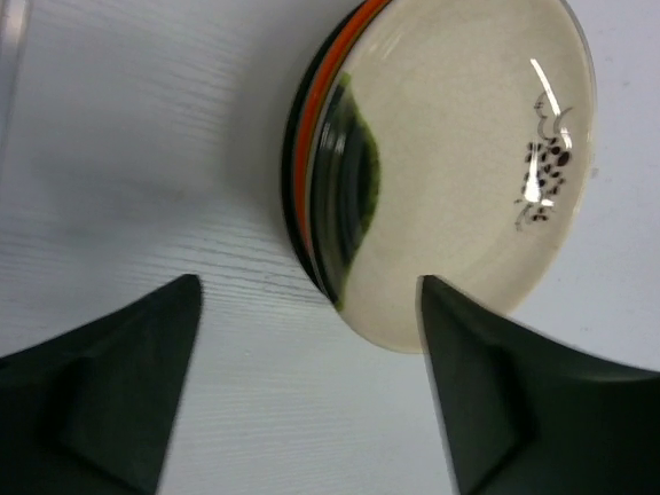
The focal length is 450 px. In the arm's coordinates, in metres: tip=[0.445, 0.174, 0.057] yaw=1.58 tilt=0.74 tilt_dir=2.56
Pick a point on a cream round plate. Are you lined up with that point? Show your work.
Cream round plate: at (464, 85)
Where the gripper would land, going straight down: (259, 243)
Offset right in the image ≈ 0.083 m
Offset up in the image ≈ 0.065 m
Image right, in the arm's axes = (cos(yaw), sin(yaw)) = (cos(1.58), sin(1.58)) = (-0.009, 1.000)
Image up, in the arm's axes = (-sin(yaw), cos(yaw)) = (-1.000, -0.009)
Move = offset right * image right + offset up * image up = 0.083 * (-0.009, 1.000) + 0.065 * (-1.000, -0.009) = (-0.066, 0.082) m
Goal = tip + move = (0.445, 0.174) + (-0.066, 0.082) = (0.379, 0.256) m
Distance to move = sqrt((-0.066)^2 + 0.082^2) = 0.105 m
Lined up (within 0.02 m)? 0.105 >= 0.02, so no
